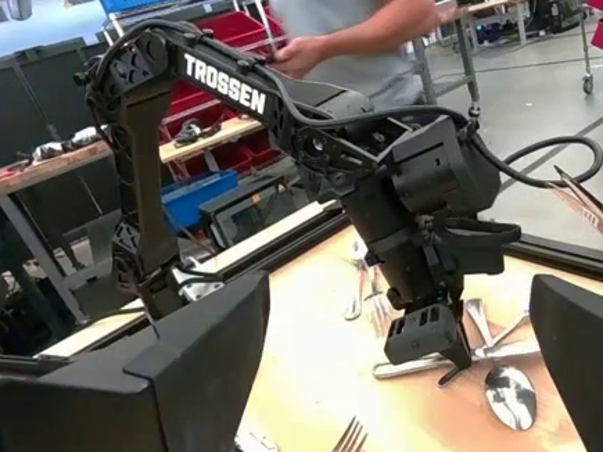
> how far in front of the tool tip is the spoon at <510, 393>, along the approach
Roughly 8 in ahead of the tips.
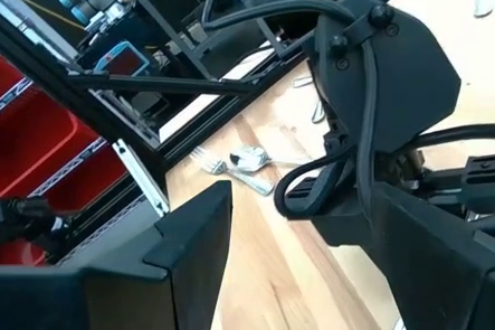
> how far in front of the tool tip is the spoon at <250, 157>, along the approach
Roughly 15 in ahead of the tips.
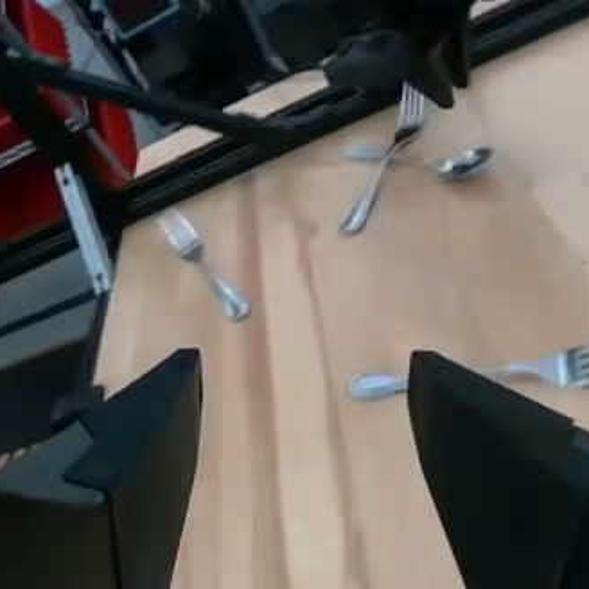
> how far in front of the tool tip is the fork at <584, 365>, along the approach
Roughly 8 in ahead of the tips.
